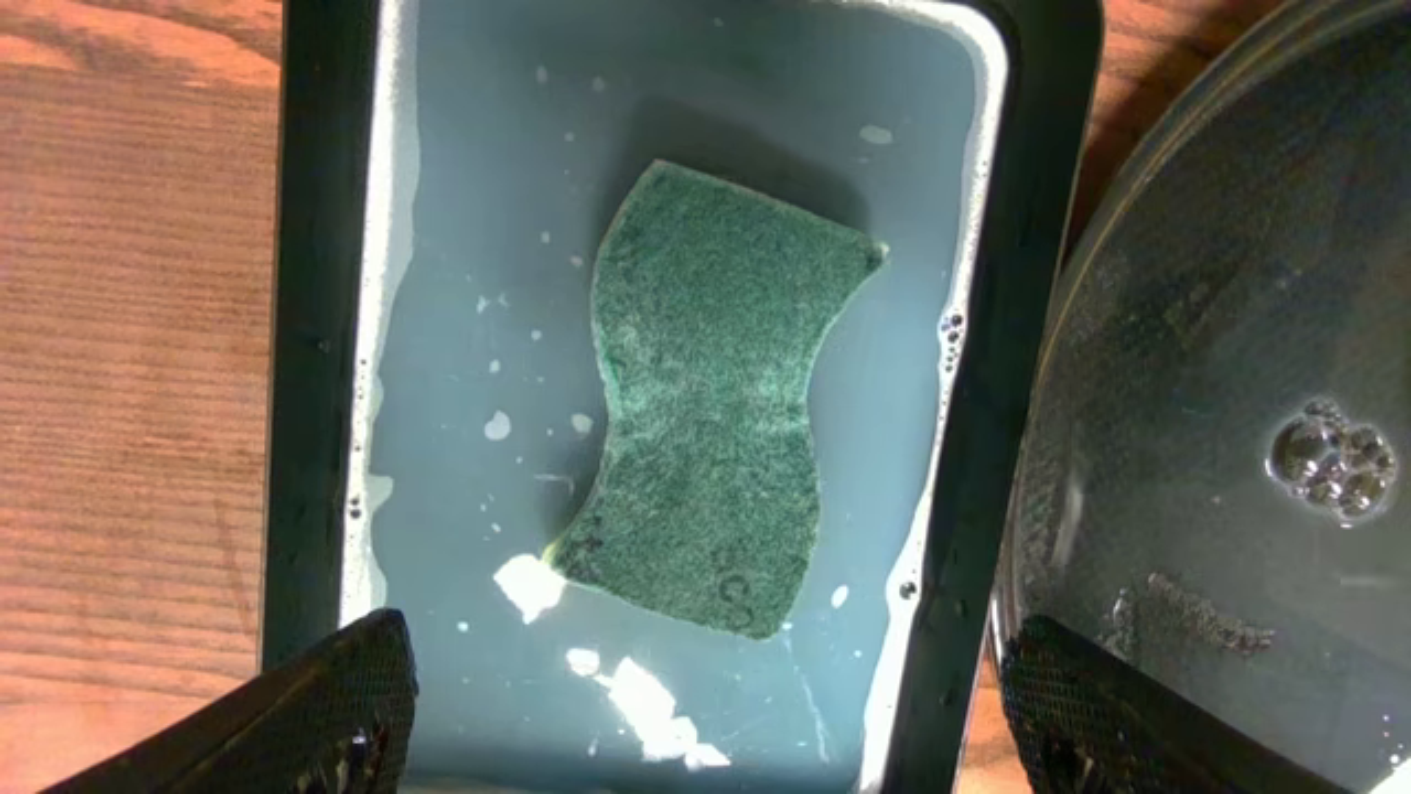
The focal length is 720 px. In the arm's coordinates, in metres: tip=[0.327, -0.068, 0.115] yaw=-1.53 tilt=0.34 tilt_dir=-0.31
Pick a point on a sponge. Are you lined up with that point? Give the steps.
Sponge: at (717, 398)
Spot straight below the gripper: (662, 474)
Offset right in the image: about 0.015 m
Offset up in the image: about 0.020 m
Image right, in the arm's axes = (cos(yaw), sin(yaw)) = (cos(-1.53), sin(-1.53)) = (0.041, -0.999)
Image up, in the arm's axes = (-sin(yaw), cos(yaw)) = (0.999, 0.041)
Move = offset right * image right + offset up * image up = 0.015 * (0.041, -0.999) + 0.020 * (0.999, 0.041) = (0.021, -0.014) m
Goal = tip + move = (0.327, -0.068) + (0.021, -0.014) = (0.348, -0.082) m
Distance to move = sqrt(0.021^2 + (-0.014)^2) = 0.025 m
Lined up (within 0.02 m)? 0.025 >= 0.02, so no
